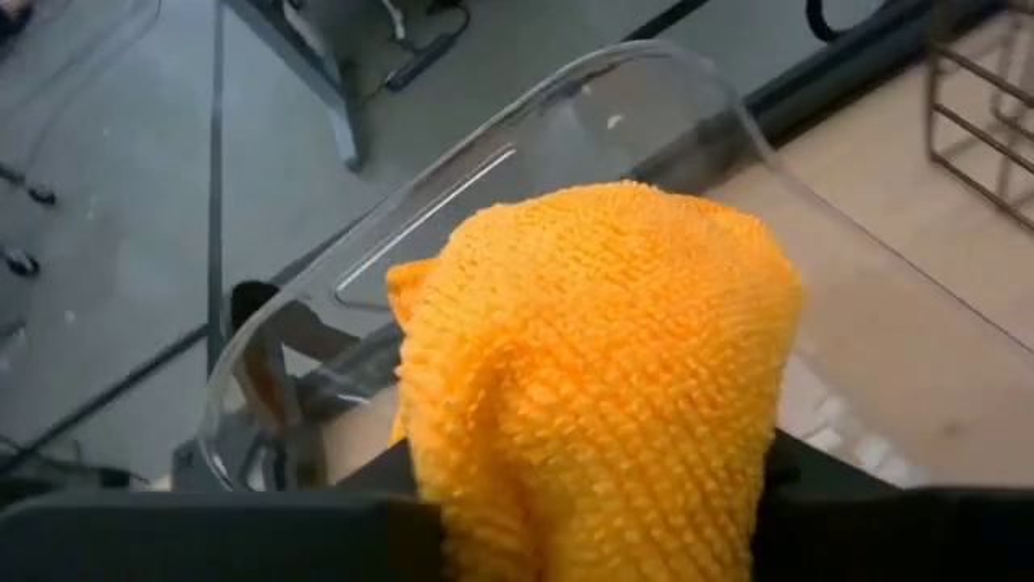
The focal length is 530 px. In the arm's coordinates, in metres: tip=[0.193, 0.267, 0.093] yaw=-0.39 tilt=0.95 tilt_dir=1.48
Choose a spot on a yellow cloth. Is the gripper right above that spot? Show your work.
Yellow cloth: pixel (598, 309)
Where the gripper would land: (569, 388)
Error right in the picture ≈ 0.017 m
Error up in the picture ≈ -0.008 m (measured parallel to the ground, though from here the point appears above the landing spot)
Picture right, in the arm's axes = (cos(yaw), sin(yaw)) = (cos(-0.39), sin(-0.39)) = (0.925, -0.380)
Picture up, in the arm's axes = (-sin(yaw), cos(yaw)) = (0.380, 0.925)
Move = error right × picture right + error up × picture up = 0.017 × (0.925, -0.380) + (-0.008) × (0.380, 0.925) = (0.013, -0.014) m
New position = tip + move = (0.193, 0.267) + (0.013, -0.014) = (0.206, 0.253) m
Distance to move = √(0.013² + (-0.014)²) = 0.019 m
Lined up (within 0.02 m)? 0.019 < 0.02, so yes
